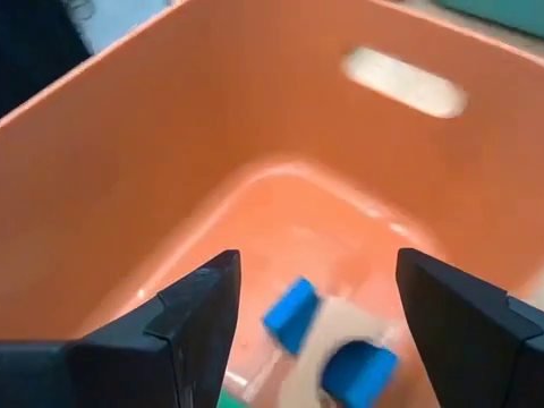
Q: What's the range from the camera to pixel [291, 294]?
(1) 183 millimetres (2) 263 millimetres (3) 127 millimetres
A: 1
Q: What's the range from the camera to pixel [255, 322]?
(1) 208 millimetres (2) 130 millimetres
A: 1
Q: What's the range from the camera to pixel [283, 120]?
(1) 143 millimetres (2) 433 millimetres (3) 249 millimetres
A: 3
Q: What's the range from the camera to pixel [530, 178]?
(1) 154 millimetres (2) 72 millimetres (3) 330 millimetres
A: 1
